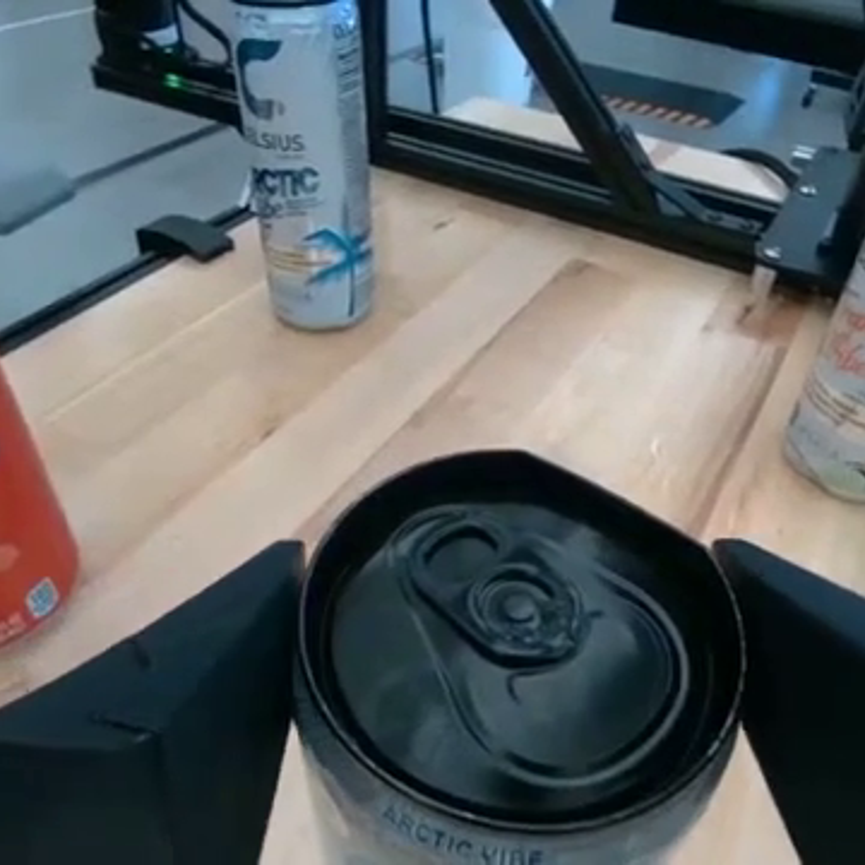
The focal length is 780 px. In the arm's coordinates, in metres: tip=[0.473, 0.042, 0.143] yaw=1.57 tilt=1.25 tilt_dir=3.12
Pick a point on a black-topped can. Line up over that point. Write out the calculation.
Black-topped can: at (510, 630)
Spot straight below the gripper: (523, 568)
Gap right in the picture ≈ -0.003 m
Gap up in the picture ≈ -0.016 m
Picture right, in the arm's axes = (cos(yaw), sin(yaw)) = (cos(1.57), sin(1.57)) = (0.001, 1.000)
Picture up, in the arm's axes = (-sin(yaw), cos(yaw)) = (-1.000, 0.001)
Move = gap right × picture right + gap up × picture up = -0.003 × (0.001, 1.000) + (-0.016) × (-1.000, 0.001) = (0.016, -0.003) m
Goal = tip + move = (0.473, 0.042) + (0.016, -0.003) = (0.489, 0.039) m
Distance to move = √(0.016² + (-0.003)²) = 0.016 m
Lined up before the move (within 0.02 m)? 0.016 < 0.02, so yes
